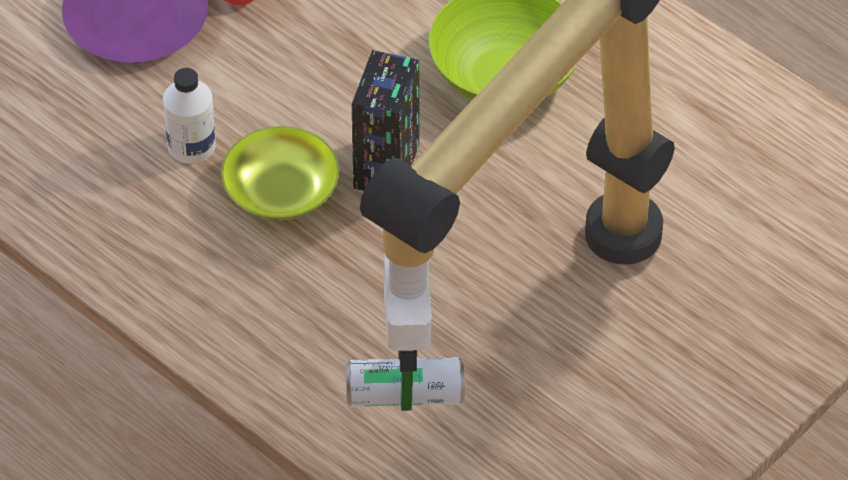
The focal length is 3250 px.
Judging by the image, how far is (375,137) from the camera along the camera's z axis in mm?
3988

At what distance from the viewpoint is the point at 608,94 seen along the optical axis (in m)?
3.771

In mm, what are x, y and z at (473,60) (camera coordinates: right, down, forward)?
(64, -233, 4206)

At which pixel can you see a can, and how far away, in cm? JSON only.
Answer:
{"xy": [387, 382], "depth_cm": 367.7}

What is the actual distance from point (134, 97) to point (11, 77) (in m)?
0.164

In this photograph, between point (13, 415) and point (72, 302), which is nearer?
point (72, 302)

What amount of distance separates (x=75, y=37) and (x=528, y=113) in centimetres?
89.8

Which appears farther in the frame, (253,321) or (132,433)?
(132,433)

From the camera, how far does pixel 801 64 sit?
5.093m

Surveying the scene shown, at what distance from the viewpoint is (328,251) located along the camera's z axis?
4.020 metres

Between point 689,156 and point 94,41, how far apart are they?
0.786 metres

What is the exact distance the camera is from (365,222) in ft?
13.281

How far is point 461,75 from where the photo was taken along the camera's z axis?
4.185 m

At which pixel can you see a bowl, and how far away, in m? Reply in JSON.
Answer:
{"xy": [280, 172], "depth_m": 4.092}

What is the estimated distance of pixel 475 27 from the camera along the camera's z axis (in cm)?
421.8

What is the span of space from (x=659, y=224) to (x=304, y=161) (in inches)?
18.04

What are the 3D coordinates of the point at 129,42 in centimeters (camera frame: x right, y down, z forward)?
(-38.3, -25.7, 422.5)

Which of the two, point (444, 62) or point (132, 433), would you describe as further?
point (132, 433)

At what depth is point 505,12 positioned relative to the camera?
166.23 inches
